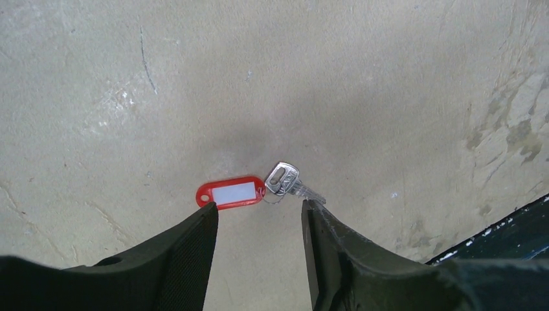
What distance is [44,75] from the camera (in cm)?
14.8

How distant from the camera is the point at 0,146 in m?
0.156

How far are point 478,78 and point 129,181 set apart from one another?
26.0 cm

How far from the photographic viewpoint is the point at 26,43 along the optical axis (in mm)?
141

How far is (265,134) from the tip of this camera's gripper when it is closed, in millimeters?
56

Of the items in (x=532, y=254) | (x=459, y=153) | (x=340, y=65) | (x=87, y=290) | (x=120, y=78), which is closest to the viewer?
(x=87, y=290)

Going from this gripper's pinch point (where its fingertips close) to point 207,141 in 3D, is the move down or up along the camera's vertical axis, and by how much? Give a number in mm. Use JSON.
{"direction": "up", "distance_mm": 35}

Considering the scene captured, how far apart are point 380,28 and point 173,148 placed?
0.154 metres

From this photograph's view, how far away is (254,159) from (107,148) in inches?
3.61

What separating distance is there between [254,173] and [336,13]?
115 mm

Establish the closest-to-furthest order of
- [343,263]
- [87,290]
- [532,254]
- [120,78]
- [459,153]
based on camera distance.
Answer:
[87,290]
[343,263]
[120,78]
[459,153]
[532,254]

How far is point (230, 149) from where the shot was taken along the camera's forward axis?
0.186 metres

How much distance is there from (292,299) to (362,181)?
0.126 m

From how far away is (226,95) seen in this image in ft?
0.566

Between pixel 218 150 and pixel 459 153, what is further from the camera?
pixel 459 153

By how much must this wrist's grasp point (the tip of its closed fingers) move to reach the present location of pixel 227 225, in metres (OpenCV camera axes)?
(-0.030, 0.026, 0.059)

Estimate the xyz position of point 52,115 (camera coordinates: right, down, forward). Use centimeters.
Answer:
(-12.8, -2.4, 15.5)

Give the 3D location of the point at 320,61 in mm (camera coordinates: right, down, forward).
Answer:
(26, -61, 177)

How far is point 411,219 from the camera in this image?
0.247 m

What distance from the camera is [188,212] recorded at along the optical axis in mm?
196

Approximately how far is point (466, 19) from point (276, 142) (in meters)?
0.155

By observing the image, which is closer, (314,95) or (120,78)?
(120,78)

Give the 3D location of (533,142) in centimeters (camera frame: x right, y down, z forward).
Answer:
(22.6, -1.4, 24.4)

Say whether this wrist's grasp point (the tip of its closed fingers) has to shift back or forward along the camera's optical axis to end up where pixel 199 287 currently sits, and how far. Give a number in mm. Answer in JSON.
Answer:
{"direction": "back", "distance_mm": 37}

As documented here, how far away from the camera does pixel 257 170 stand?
196mm

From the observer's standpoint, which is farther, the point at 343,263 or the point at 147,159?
the point at 147,159

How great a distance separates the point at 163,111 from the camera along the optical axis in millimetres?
168
